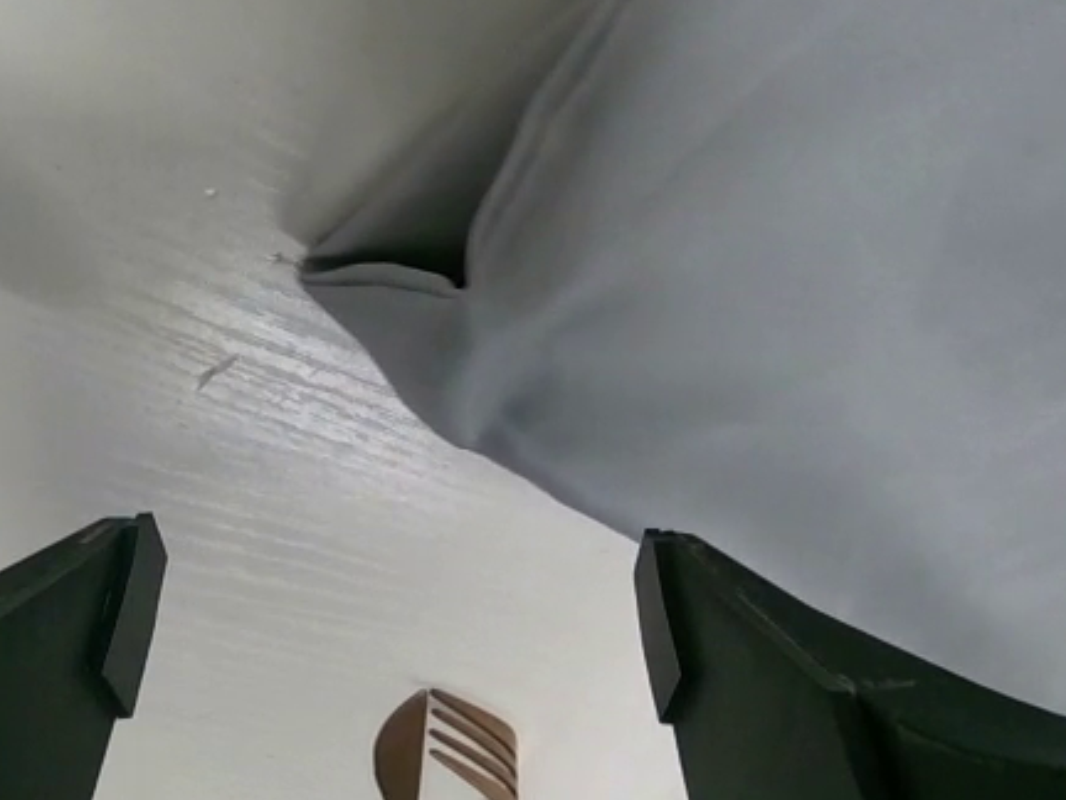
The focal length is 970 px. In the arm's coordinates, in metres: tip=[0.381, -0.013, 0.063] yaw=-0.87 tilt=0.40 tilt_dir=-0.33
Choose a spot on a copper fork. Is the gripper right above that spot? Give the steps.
Copper fork: at (477, 744)
Where the gripper would land: (312, 370)
Error right in the picture ≈ 0.040 m
Error up in the picture ≈ -0.148 m
Picture right, in the arm's axes = (cos(yaw), sin(yaw)) = (cos(-0.87), sin(-0.87)) = (0.645, -0.764)
Picture up, in the arm's axes = (-sin(yaw), cos(yaw)) = (0.764, 0.645)
Move = error right × picture right + error up × picture up = 0.040 × (0.645, -0.764) + (-0.148) × (0.764, 0.645) = (-0.087, -0.126) m
New position = tip + move = (0.381, -0.013) + (-0.087, -0.126) = (0.294, -0.139) m
Length of the move = √((-0.087)² + (-0.126)²) = 0.153 m
Lined up (within 0.02 m)? 0.153 ≥ 0.02, so no
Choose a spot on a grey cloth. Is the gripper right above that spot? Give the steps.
Grey cloth: at (822, 275)
Where the gripper would land: (312, 370)
Error right in the picture ≈ 0.115 m
Error up in the picture ≈ 0.001 m
Picture right, in the arm's axes = (cos(yaw), sin(yaw)) = (cos(-0.87), sin(-0.87)) = (0.645, -0.764)
Picture up, in the arm's axes = (-sin(yaw), cos(yaw)) = (0.764, 0.645)
Move = error right × picture right + error up × picture up = 0.115 × (0.645, -0.764) + 0.001 × (0.764, 0.645) = (0.075, -0.087) m
New position = tip + move = (0.381, -0.013) + (0.075, -0.087) = (0.456, -0.100) m
Length of the move = √(0.075² + (-0.087)²) = 0.115 m
Lined up (within 0.02 m)? 0.115 ≥ 0.02, so no
